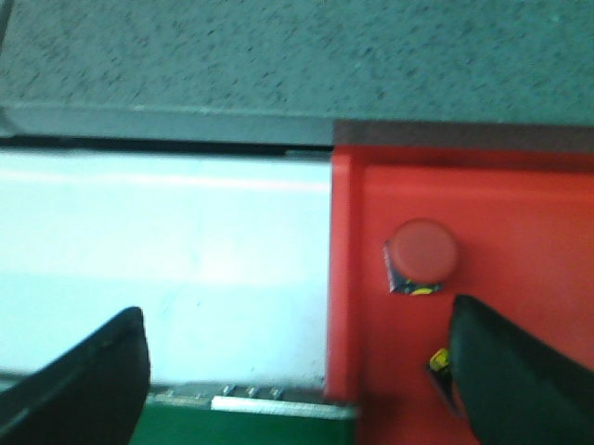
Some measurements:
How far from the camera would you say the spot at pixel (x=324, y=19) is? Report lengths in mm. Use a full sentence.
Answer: The depth of the spot at pixel (x=324, y=19) is 273 mm.
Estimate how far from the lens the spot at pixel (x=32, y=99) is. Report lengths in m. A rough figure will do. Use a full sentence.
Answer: The estimated depth of the spot at pixel (x=32, y=99) from the camera is 0.27 m.
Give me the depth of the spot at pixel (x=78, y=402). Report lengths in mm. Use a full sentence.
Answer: Along the camera's viewing axis, the spot at pixel (x=78, y=402) is 81 mm out.
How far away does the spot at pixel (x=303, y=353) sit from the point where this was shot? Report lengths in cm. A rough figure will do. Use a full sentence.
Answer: Seen from the camera, the spot at pixel (x=303, y=353) lies at a depth of 31 cm.
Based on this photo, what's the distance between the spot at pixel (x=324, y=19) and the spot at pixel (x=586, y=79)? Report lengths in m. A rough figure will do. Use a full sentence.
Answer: Taking depth into account, the spot at pixel (x=324, y=19) and the spot at pixel (x=586, y=79) are 0.15 m apart.
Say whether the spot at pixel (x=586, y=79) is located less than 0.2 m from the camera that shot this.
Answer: no
